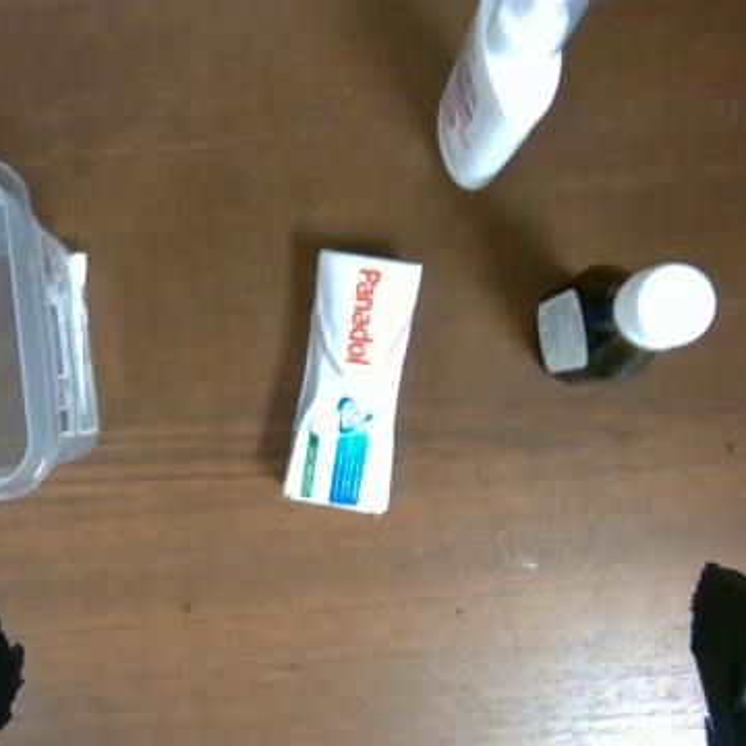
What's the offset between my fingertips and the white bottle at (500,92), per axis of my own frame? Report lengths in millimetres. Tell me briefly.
Go 71mm to the right, 61mm up and 215mm forward.
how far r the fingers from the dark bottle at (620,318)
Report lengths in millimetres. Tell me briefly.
207mm away.
